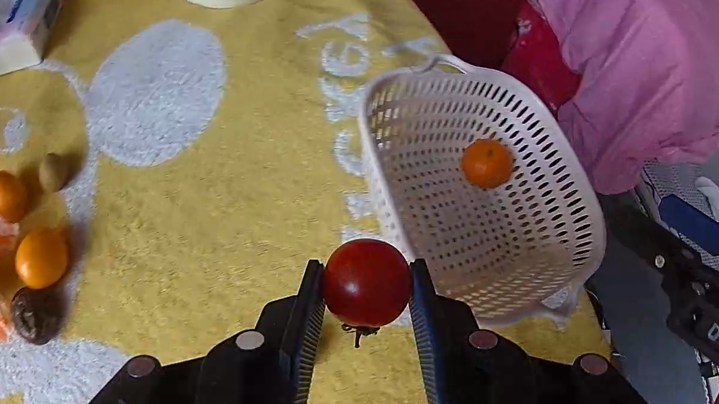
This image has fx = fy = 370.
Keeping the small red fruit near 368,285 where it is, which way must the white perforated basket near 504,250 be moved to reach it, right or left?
left
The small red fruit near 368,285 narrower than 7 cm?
Yes.
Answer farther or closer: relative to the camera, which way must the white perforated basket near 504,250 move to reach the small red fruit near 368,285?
closer
